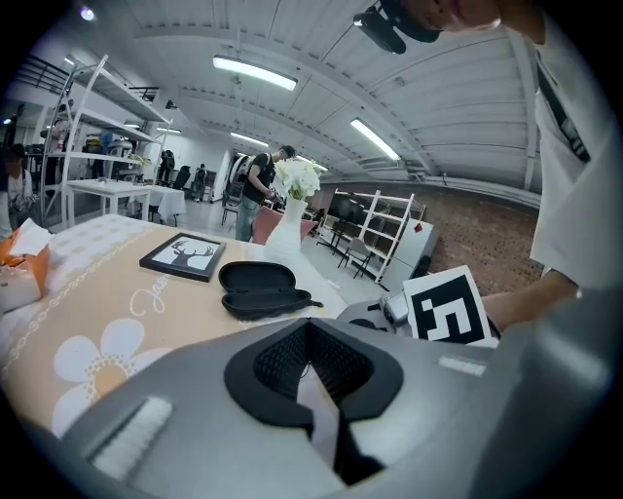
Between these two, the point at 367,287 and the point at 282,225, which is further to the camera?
the point at 367,287

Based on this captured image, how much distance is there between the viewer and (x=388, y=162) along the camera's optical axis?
3.156 m

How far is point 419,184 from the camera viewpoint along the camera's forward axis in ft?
10.056

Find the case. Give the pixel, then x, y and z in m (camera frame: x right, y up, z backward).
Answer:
[258, 289], at (-0.099, -0.089, -0.283)

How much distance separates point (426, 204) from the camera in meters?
2.868

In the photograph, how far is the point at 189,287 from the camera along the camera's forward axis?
22.8cm

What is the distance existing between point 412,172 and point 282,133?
3716mm

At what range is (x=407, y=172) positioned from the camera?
2.929 meters

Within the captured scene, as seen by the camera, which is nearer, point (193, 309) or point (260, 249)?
point (193, 309)

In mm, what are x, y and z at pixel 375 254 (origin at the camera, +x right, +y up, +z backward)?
(1834, -234, -3767)

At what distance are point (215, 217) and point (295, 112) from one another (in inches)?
130.39

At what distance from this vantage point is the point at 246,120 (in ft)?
10.770

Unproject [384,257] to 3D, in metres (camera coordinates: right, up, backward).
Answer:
(1.736, -0.260, -3.064)

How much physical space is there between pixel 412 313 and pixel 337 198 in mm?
4775

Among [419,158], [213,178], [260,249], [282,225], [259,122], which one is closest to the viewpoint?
[282,225]

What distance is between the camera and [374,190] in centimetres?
433.9

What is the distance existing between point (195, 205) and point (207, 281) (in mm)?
5436

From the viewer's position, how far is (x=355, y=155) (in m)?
3.843
